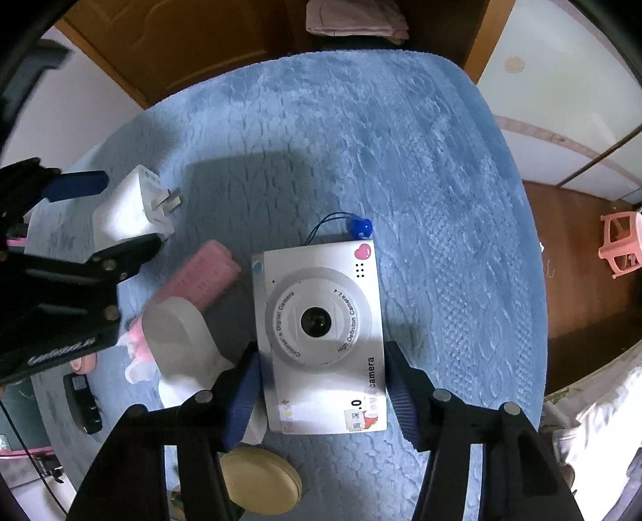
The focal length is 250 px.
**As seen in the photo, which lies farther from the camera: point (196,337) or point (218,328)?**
Of the pair point (196,337) and point (218,328), the one farther out is point (218,328).

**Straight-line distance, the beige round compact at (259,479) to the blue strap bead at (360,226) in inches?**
The distance from the beige round compact at (259,479) to the blue strap bead at (360,226) is 5.8 in.

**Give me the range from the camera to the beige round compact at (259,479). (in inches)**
Measured from the camera, the beige round compact at (259,479) is 3.6 in away.

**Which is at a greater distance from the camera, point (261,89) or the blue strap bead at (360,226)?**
Checking point (261,89) against the blue strap bead at (360,226), the farther from the camera turns out to be point (261,89).

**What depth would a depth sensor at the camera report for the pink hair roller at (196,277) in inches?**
From the look of it, the pink hair roller at (196,277) is 4.3 in from the camera.

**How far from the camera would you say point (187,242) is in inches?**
In this image, the depth of point (187,242) is roughly 5.4 in.

